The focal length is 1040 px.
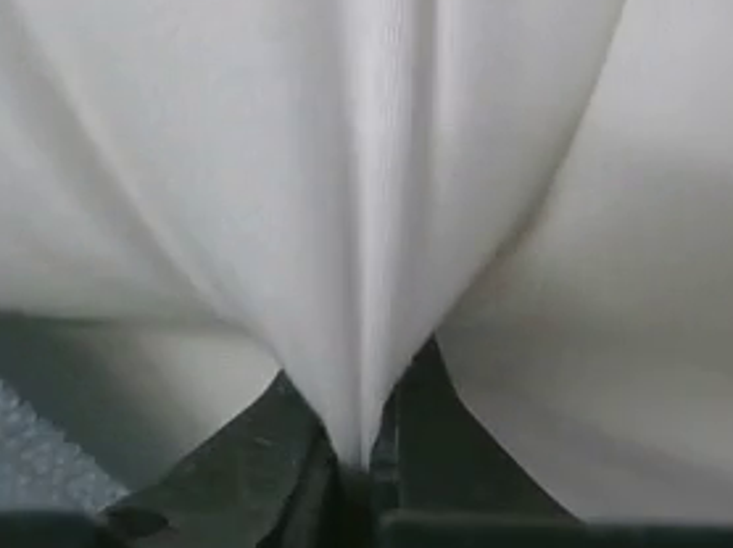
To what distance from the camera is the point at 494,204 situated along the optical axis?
13.7 centimetres

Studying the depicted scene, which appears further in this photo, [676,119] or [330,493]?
[676,119]

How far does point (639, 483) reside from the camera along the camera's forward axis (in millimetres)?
162

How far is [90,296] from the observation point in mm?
163

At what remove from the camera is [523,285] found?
148 mm

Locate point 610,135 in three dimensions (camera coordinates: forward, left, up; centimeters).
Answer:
(13.6, -3.2, 1.8)

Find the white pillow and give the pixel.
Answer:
(417, 106)

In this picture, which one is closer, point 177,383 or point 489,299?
point 489,299

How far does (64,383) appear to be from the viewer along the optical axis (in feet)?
0.587

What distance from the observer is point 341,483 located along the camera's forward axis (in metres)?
0.087

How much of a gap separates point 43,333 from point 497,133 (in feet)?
0.287

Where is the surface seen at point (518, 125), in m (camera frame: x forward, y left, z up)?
(0.135, -0.020, 0.020)

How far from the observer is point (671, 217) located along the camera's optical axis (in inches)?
5.38

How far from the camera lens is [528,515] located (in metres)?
0.080

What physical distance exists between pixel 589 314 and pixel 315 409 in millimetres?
57

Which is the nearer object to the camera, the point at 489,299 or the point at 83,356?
the point at 489,299

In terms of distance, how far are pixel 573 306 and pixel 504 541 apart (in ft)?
0.383

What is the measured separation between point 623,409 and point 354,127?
6.3cm
